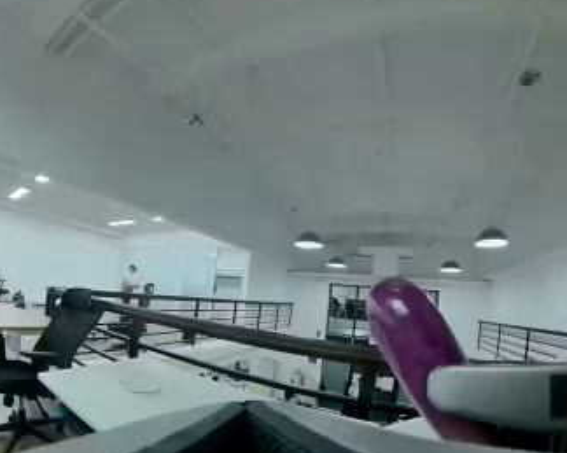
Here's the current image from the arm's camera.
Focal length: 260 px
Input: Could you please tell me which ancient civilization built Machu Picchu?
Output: Machu Picchu was built by the Inca civilization.
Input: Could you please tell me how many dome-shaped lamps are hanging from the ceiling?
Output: There are four dome-shaped hanging lamps.
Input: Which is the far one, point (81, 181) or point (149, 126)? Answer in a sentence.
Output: My answer is point (149, 126).
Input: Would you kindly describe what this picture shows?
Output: A gripper holds up a shiny purple vegetable in a bright, white-walled office with desks, office chairs and dark railings.
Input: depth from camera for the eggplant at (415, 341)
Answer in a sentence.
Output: The camera is 0.15 metres from the eggplant at (415, 341).
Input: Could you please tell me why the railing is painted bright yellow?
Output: The railing is actually dark, not yellow.
